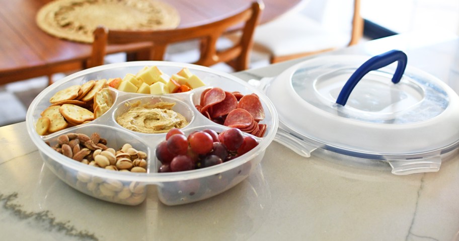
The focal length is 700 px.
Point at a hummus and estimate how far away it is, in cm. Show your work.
Position in the image: (151, 118)
Endpoints: (116, 118), (185, 118)
Size in the image = 185 - 116 = 69 px
Actual size ≈ 8.7 cm
Depth = focal length · actual size / size in the image = 700 · 8.7 / 69 = 88.3 cm
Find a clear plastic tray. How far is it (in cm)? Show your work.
Position in the image: (148, 142)
Endpoints: (31, 138), (271, 140)
Size in the image = √((271 - 31)² + (140 - 138)²) = 240 px
Actual size ≈ 27.6 cm
Depth = focal length · actual size / size in the image = 700 · 27.6 / 240 = 80.5 cm
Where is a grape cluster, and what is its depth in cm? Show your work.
Position in the image: (201, 149)
Endpoints: (156, 156), (256, 141)
Size in the image = √((256 - 156)² + (156 - 141)²) = 101 px
Actual size ≈ 11.5 cm
Depth = focal length · actual size / size in the image = 700 · 11.5 / 101 = 79.7 cm
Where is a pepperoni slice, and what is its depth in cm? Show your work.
Position in the image: (252, 106)
Endpoints: (243, 96), (263, 118)
Size in the image = √((263 - 243)² + (118 - 96)²) = 30 px
Actual size ≈ 3.9 cm
Depth = focal length · actual size / size in the image = 700 · 3.9 / 30 = 91.0 cm
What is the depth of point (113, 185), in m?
0.766
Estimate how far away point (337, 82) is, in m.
1.022
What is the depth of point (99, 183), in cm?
77.2
